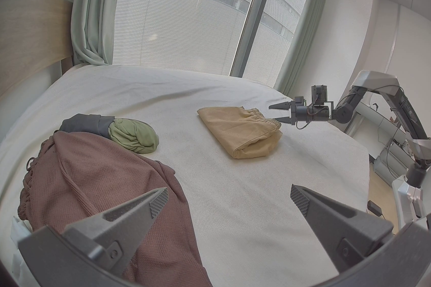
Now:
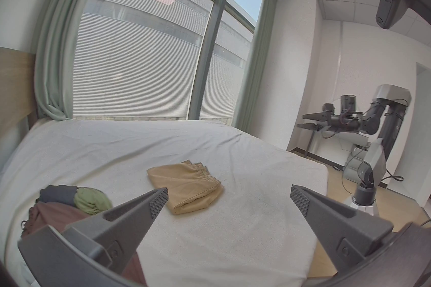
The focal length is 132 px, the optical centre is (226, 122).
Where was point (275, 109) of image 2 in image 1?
[321, 81]
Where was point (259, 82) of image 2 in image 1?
[308, 49]
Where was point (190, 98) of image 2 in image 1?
[234, 54]
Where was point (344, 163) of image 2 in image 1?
[376, 157]
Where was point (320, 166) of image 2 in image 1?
[362, 147]
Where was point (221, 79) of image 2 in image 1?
[269, 39]
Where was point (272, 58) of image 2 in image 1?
[325, 26]
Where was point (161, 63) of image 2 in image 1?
[208, 14]
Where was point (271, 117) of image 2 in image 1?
hidden
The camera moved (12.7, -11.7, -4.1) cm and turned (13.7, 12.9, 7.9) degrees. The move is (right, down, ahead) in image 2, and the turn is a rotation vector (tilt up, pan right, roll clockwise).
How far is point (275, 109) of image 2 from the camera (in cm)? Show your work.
Same point in image 1: (321, 81)
Lens distortion: too large to triangulate
Estimated depth ~ 209.8 cm
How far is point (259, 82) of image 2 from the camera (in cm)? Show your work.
Same point in image 1: (308, 49)
Lens distortion: too large to triangulate
Estimated depth ~ 220.8 cm
